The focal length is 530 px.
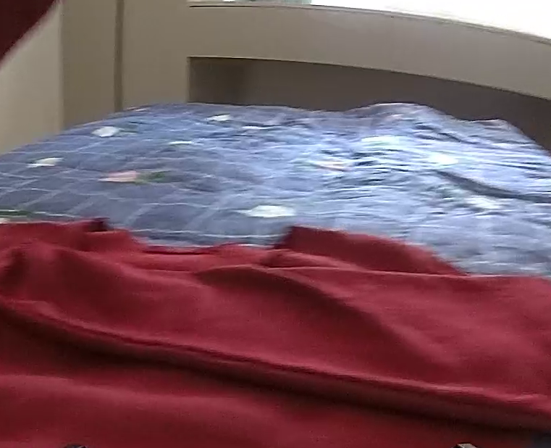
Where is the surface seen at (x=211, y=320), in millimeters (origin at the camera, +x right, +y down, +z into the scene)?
(-36, 53, 297)

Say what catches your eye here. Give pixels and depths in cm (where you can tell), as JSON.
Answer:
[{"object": "dark red long-sleeved shirt", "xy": [148, 369], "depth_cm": 25.4}, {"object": "blue checked bedspread", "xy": [336, 167]}]

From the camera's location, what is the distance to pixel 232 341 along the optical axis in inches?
10.87

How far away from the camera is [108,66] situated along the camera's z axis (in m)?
1.952

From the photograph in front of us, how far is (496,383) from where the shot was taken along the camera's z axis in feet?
0.795

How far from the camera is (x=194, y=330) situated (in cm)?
28.8

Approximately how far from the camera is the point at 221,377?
0.251 metres

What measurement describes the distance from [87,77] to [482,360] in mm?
2031

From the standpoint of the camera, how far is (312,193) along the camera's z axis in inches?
25.01

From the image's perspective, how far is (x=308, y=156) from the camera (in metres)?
0.844

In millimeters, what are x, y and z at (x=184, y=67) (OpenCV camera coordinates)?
(-321, -574, 1887)

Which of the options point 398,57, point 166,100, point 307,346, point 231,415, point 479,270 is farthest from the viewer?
point 166,100

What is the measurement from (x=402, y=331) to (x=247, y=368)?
88 mm

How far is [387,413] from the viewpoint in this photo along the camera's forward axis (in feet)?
0.752

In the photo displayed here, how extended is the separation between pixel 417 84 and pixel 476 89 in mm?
210

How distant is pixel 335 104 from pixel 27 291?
69.34 inches

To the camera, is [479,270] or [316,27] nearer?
[479,270]

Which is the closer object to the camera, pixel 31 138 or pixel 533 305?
pixel 533 305
